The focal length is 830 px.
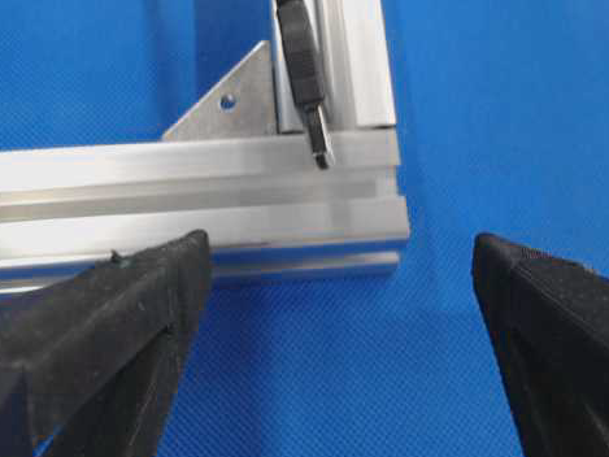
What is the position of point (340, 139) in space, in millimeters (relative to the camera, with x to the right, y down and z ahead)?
(9, -23, 212)

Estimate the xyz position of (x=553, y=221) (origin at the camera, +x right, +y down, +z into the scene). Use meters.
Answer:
(0.070, -0.002, 0.231)

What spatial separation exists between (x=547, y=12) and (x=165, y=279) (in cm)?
17.9

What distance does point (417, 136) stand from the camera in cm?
23.9

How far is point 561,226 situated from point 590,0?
0.08 meters

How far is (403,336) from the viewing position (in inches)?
8.53

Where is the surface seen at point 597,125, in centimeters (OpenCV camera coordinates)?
(8.7, -3.1, 24.2)

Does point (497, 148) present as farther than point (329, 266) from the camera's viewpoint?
Yes

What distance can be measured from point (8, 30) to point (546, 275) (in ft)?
0.62

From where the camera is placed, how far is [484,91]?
24.5 cm

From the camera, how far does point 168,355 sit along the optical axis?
0.14 m

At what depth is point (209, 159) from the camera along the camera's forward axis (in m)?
0.21

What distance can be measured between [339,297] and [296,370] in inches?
0.89

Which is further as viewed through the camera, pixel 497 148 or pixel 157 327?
pixel 497 148

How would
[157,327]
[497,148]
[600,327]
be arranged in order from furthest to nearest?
[497,148] > [157,327] > [600,327]

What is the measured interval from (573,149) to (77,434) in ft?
0.57

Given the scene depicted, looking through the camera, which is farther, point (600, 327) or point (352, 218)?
point (352, 218)

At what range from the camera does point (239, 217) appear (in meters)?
0.20

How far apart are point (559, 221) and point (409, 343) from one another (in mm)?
56

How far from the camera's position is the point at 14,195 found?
0.20m

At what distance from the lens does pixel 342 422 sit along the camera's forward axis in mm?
208

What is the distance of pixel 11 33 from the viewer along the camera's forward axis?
9.66 inches

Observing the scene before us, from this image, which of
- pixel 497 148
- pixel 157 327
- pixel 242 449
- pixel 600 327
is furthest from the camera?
pixel 497 148
